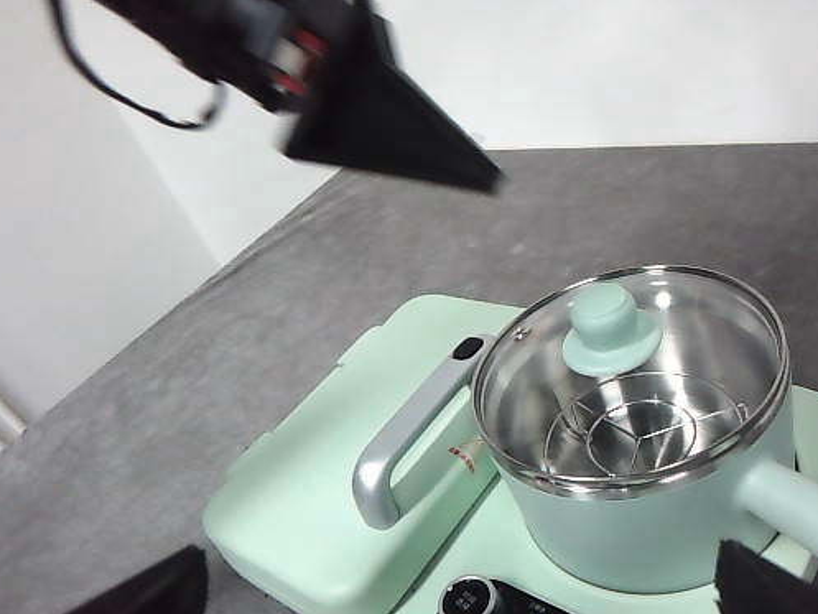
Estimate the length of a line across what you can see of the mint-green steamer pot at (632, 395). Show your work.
Real size ≈ 14.3 cm
Edges: (606, 587), (788, 359)
Size in the image = √((788 - 606)² + (587 - 359)²) = 292 px
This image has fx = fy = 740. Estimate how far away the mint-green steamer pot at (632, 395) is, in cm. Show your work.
Depth = focal length × real size / size in the image = 740 × 14.3 / 292 = 36.2 cm
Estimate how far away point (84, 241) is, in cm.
147.6
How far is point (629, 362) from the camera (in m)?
0.343
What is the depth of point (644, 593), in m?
0.379
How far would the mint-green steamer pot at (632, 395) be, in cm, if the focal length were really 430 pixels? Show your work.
Depth = focal length × real size / size in the image = 430 × 14.3 / 292 = 21.1 cm
